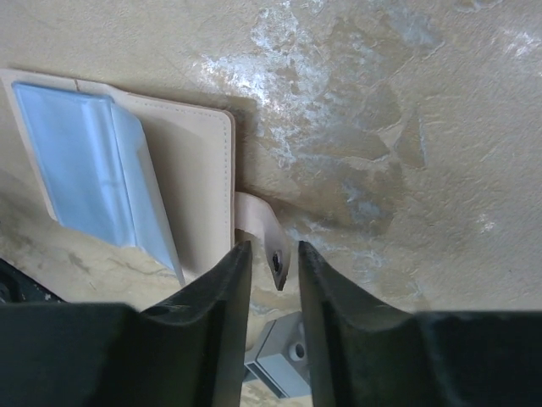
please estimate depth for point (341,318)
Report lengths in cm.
It's roughly 6.3 cm from the lens.
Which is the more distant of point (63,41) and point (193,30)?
That would be point (63,41).
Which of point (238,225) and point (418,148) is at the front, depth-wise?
I'd say point (418,148).
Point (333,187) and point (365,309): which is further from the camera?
Point (333,187) lies farther out.
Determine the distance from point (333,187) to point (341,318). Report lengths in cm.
About 9.4 cm, straight-line.
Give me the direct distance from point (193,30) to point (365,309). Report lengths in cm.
Around 13.1 cm.
